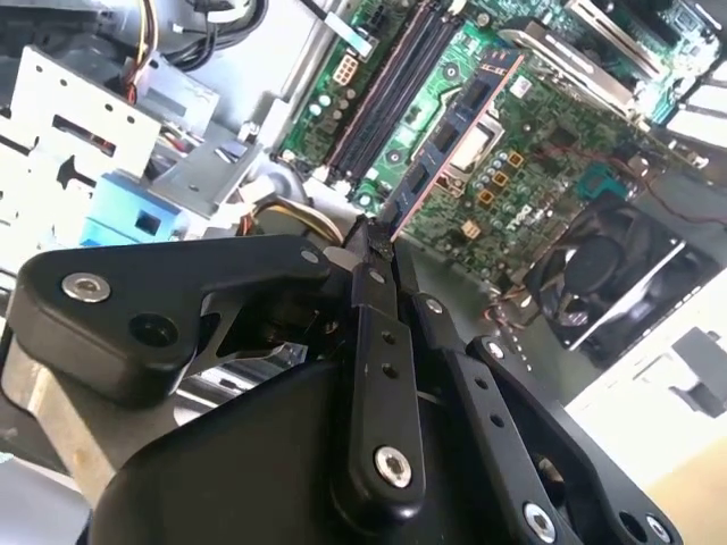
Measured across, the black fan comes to 9cm.
